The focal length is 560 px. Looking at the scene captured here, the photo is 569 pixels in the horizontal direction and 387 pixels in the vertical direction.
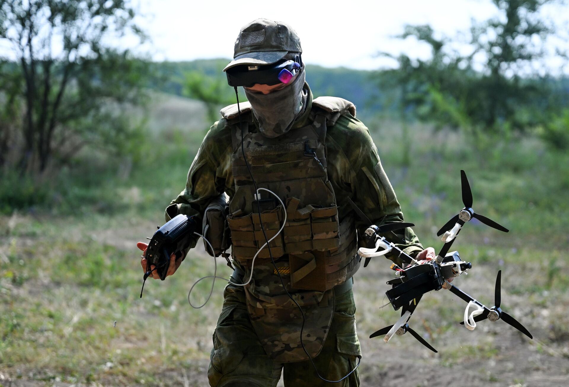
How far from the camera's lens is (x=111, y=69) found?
11828 mm

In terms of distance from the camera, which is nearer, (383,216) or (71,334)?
(383,216)

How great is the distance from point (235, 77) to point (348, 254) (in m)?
1.04

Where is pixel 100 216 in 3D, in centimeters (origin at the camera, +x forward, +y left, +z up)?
(960, 318, -40)

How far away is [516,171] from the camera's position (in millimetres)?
13930

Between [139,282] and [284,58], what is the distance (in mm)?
4693

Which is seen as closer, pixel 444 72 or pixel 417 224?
pixel 417 224

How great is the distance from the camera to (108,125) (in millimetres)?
12602

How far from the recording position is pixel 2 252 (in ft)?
22.0

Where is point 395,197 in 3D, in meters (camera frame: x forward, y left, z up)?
(2.76, -0.55, -0.02)

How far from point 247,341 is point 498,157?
511 inches

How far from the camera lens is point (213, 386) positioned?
262 cm

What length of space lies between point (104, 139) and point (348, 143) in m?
10.7

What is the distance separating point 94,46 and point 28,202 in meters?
3.53

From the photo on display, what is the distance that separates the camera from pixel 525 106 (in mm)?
18281

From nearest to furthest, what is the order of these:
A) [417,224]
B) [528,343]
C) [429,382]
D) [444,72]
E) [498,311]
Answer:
1. [498,311]
2. [429,382]
3. [528,343]
4. [417,224]
5. [444,72]

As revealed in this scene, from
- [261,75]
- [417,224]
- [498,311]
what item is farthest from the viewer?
[417,224]

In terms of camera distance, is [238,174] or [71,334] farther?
[71,334]

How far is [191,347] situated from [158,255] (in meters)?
2.49

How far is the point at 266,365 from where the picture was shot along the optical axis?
2631mm

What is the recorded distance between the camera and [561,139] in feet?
46.5

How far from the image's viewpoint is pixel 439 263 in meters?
2.27

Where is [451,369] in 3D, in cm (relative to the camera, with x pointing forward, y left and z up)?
(455, -137, -144)
